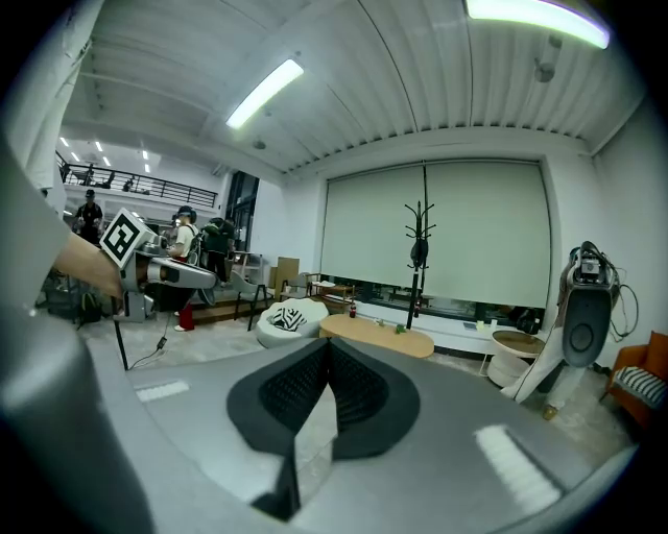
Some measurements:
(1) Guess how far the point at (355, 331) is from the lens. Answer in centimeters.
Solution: 123.8
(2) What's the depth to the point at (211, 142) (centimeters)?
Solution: 181.5
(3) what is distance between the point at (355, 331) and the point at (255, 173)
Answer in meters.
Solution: 3.207
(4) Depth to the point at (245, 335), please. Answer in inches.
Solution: 66.0
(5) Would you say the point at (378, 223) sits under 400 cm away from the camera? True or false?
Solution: true
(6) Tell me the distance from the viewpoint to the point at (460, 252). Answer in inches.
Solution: 63.1
